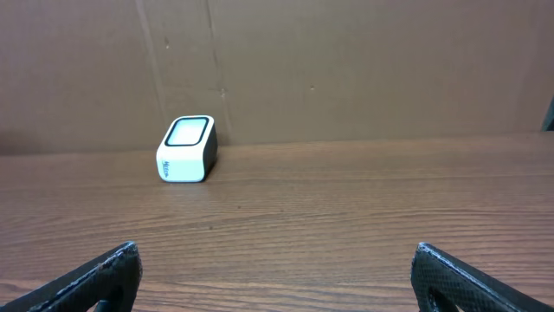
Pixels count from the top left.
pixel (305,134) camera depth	636 mm
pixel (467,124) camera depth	589 mm
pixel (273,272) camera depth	317 mm
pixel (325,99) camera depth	598 mm
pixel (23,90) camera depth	666 mm
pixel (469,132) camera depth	596 mm
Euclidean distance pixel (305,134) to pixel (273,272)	372 mm
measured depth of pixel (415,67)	553 mm
